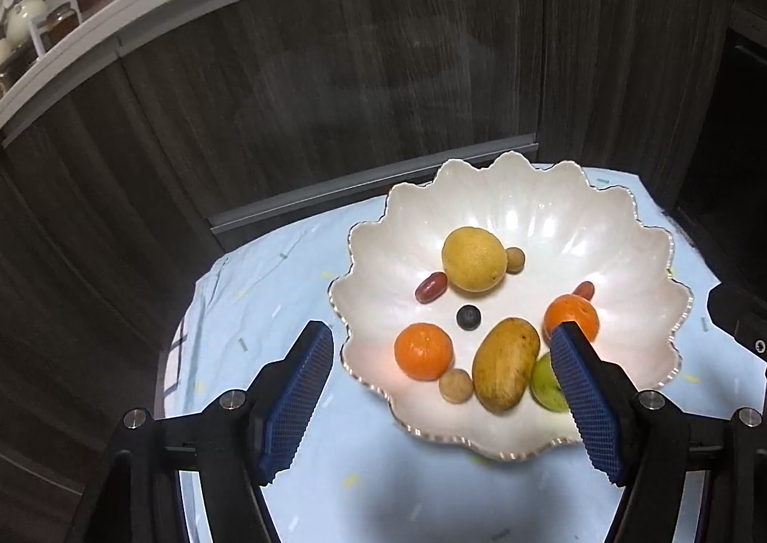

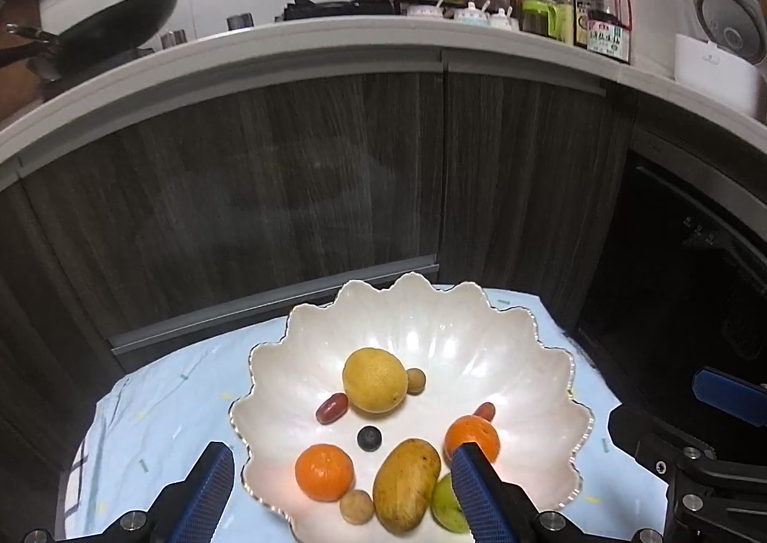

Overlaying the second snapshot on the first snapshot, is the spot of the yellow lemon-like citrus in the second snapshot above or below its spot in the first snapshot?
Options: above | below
below
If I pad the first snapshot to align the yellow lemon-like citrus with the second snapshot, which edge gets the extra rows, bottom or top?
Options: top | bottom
top
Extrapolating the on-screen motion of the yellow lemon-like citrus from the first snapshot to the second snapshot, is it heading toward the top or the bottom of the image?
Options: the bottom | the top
the bottom
